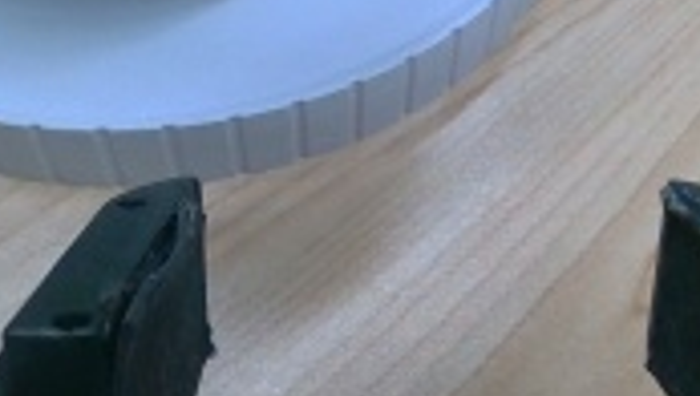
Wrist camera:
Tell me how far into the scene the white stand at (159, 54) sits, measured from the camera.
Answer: 14.4 centimetres
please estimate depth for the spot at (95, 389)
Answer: 6.8 centimetres
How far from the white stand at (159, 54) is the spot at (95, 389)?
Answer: 8.6 centimetres
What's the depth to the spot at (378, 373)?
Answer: 13.0 centimetres
